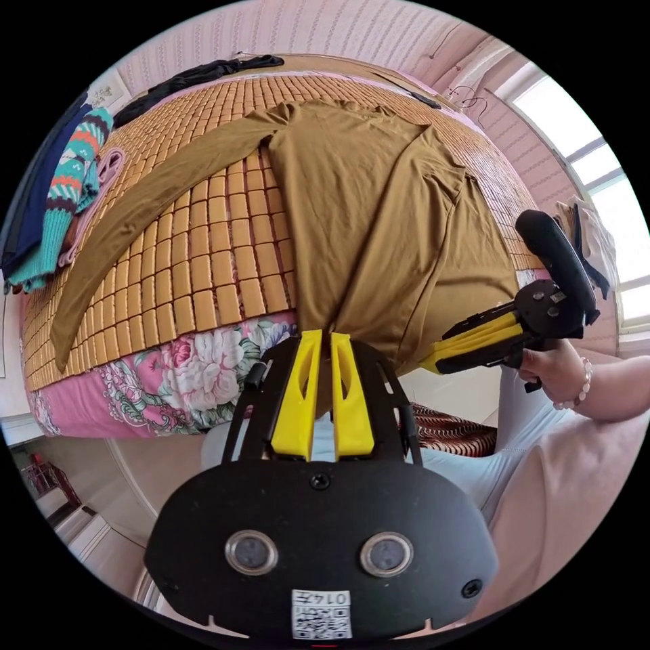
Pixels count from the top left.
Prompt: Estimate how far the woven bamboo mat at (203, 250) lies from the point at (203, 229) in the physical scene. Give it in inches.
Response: approximately 1.2 inches

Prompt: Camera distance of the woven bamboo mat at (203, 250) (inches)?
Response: approximately 6.9 inches

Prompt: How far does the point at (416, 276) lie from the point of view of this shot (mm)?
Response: approximately 219 millimeters

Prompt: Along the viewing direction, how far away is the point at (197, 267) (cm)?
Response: approximately 17.2 centimeters

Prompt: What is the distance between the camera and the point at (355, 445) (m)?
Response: approximately 0.061 meters

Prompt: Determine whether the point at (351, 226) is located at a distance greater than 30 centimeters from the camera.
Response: no

